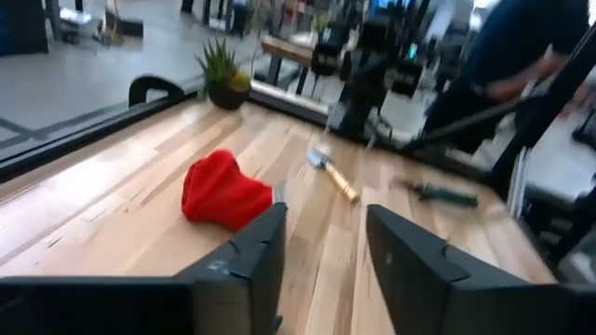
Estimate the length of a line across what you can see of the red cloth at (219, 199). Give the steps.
Real span ≈ 7.7 cm
Endpoints: (200, 222), (241, 173)
Span in the image = √((241 − 200)² + (222 − 173)²) = 64 px
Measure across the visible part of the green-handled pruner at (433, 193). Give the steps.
Real span ≈ 14.0 cm
Endpoints: (408, 189), (477, 201)
Span in the image = √((477 − 408)² + (201 − 189)²) = 70 px
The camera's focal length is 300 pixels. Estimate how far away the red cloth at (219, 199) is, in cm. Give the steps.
Distance = focal length × real span ÷ span in the image = 300 × 7.7 ÷ 64 = 36.1 cm
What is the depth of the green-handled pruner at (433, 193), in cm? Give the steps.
Distance = focal length × real span ÷ span in the image = 300 × 14.0 ÷ 70 = 60.0 cm
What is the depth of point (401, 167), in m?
0.682
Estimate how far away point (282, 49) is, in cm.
161.2
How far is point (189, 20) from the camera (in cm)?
462.2
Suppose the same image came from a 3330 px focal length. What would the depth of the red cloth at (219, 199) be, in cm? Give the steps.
Distance = focal length × real span ÷ span in the image = 3330 × 7.7 ÷ 64 = 400.6 cm
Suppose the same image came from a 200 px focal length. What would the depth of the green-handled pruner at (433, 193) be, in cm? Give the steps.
Distance = focal length × real span ÷ span in the image = 200 × 14.0 ÷ 70 = 40.0 cm
